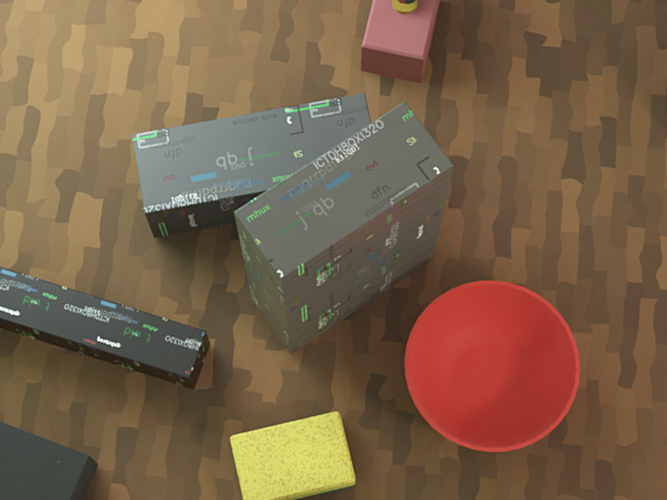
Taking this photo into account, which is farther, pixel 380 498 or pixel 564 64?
pixel 564 64

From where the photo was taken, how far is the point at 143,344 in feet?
3.886

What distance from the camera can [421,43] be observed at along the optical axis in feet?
4.100

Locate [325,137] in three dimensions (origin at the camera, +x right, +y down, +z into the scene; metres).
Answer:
(-0.006, -0.091, 1.212)

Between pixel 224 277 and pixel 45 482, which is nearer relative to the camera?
pixel 45 482

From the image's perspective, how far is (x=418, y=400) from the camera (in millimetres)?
1174

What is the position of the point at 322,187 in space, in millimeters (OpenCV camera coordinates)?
(-8, -43, 1029)

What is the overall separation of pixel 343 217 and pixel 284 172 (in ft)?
0.626

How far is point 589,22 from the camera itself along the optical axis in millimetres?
1314

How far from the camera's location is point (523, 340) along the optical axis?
122.1cm

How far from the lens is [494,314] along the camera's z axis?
1.219m

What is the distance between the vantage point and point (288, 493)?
46.01 inches

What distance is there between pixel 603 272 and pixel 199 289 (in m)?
0.335

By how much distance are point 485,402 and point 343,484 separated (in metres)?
0.135

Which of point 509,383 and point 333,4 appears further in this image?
point 333,4

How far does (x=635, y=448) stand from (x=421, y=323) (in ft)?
0.660

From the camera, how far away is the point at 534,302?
1.195 meters
